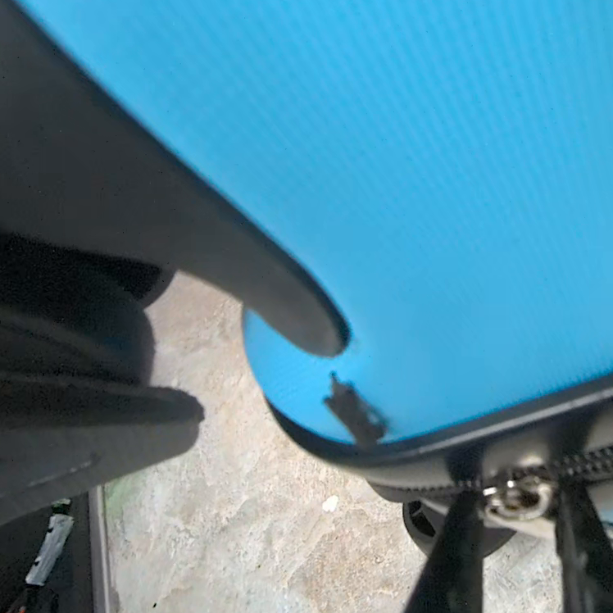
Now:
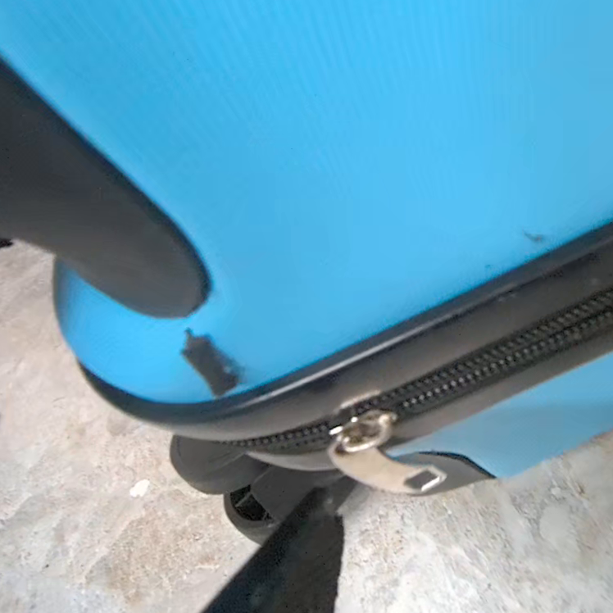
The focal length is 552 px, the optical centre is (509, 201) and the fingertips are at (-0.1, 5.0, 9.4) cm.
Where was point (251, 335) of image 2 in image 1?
[395, 388]
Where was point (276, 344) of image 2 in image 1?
[424, 399]
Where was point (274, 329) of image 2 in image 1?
[421, 384]
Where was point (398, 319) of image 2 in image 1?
[561, 385]
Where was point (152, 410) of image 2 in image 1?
[314, 444]
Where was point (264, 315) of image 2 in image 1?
[409, 369]
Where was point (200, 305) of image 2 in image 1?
[342, 350]
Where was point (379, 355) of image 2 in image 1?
[541, 422]
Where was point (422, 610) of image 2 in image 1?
out of view
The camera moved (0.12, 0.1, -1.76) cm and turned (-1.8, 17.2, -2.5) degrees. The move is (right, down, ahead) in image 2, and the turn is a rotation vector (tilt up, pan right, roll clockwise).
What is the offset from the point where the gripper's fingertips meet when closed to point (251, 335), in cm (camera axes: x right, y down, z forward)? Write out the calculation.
Same point in image 1: (395, 388)
Lens distortion: small
Corrected for the turn = (395, 388) rotated by (1.8, -17.2, 2.5) degrees = (198, 380)
Parallax in x = 198 − 251 = -53 px
Pixels from centre = 198 − 509 = -311 px
Depth = (focal length × move right − pixels from centre × move ahead) ÷ parallax = (552 × 0.12 − (-311) × (-1.76)) ÷ (-53) = (66.24 − 547.36) ÷ (-53) = -481.12 ÷ (-53) = 9.1 cm
Right of the camera ≈ -4.2 cm
Down from the camera ≈ 2.0 cm
From the fingertips = (right, down, depth) − fingertips = (-4.2, 2.0, 9.1) − (-0.1, 5.0, 9.4) = (-4.1, -3.0, -0.3) cm
Would closing now pinch that exact spot? no
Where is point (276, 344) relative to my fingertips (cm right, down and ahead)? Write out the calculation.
Same point in image 1: (424, 399)
Lens distortion: small
Corrected for the turn = (424, 399) rotated by (1.8, -17.2, 2.5) degrees = (233, 390)
Parallax in y = 390 − 344 = 46 px
Pixels from centre = 390 − 201 = 189 px
Depth = (focal length × move down − pixels from centre × move ahead) ÷ parallax = (552 × 0.1 − 189 × (-1.76)) ÷ 46 = (55.2 − (-332.64)) ÷ 46 = 387.84 ÷ 46 = 8.4 cm
Right of the camera ≈ -3.5 cm
Down from the camera ≈ 2.0 cm
From the fingertips = (right, down, depth) − fingertips = (-3.5, 2.0, 8.4) − (-0.1, 5.0, 9.4) = (-3.4, -3.0, -1.0) cm
Would closing now pinch that exact spot? no
